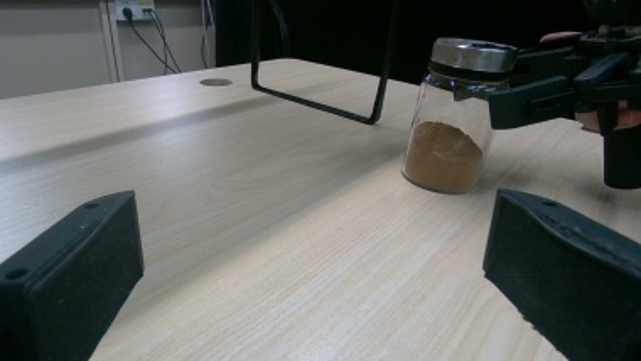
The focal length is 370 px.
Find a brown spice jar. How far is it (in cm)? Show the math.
Position in the image: (442, 162)
Edge pixels: (408, 148), (479, 169)
Span in pixels = sqrt((479 - 408)^2 + (169 - 148)^2) = 74 px
Physical span: about 5.4 cm
Distance from the camera = focal length * physical span / span in pixels = 370 * 5.4 / 74 = 27.0 cm
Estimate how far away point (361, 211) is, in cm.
25.5
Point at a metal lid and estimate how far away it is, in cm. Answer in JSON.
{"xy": [484, 56], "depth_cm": 23.6}
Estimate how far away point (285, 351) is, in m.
0.16
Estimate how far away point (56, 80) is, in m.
1.45
